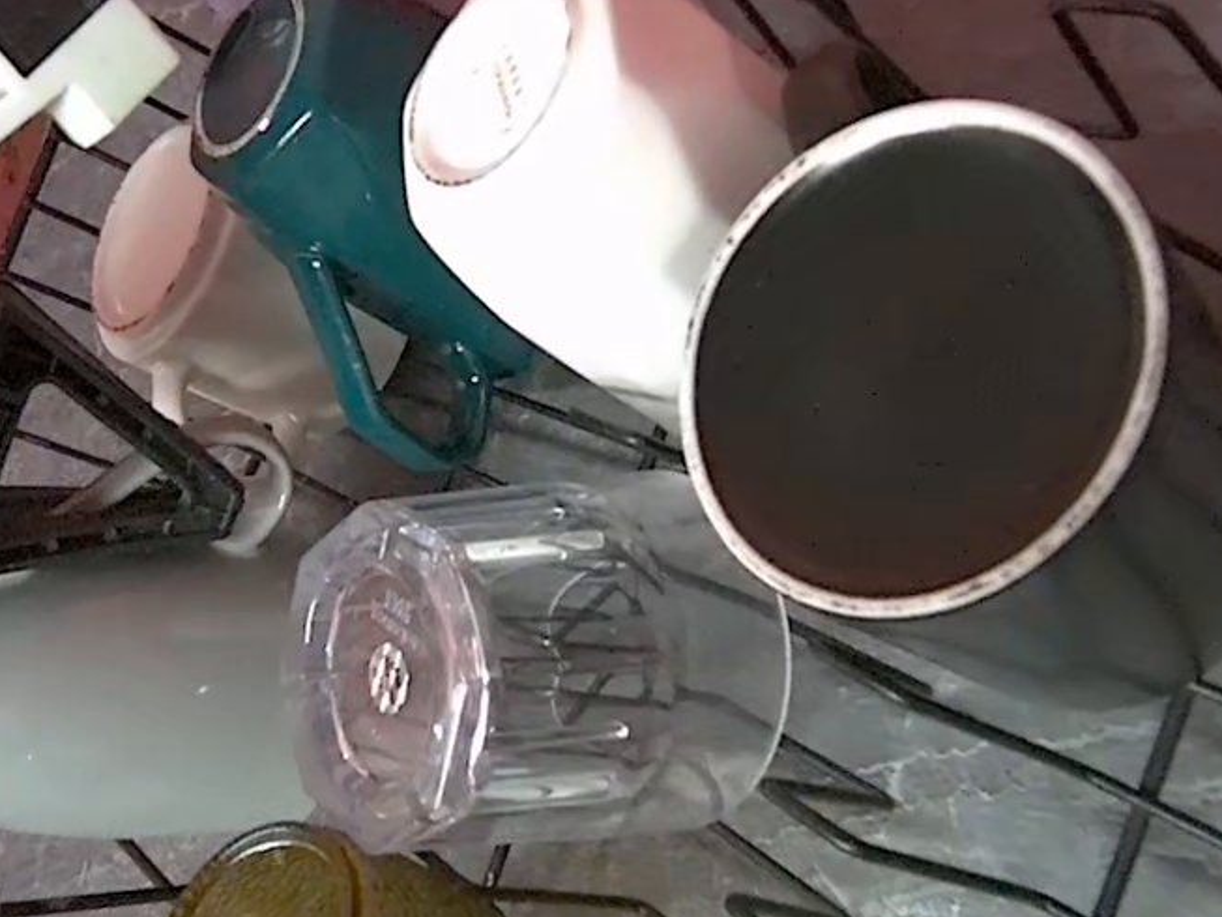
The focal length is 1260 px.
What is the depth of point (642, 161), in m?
0.244
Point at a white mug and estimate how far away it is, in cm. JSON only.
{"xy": [594, 120], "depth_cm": 24.0}
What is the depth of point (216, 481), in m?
0.331
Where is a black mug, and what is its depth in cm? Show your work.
Pixel: (981, 440)
Edge pixels: (747, 566), (1189, 299)
Size in the image = sqrt((1189 - 747)^2 + (566 - 299)^2) = 516 px
True size ≈ 7.3 cm
Depth = focal length * true size / size in the image = 1260 * 7.3 / 516 = 17.8 cm
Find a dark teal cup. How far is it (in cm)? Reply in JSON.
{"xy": [294, 137], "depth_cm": 31.5}
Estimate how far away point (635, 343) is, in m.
0.270
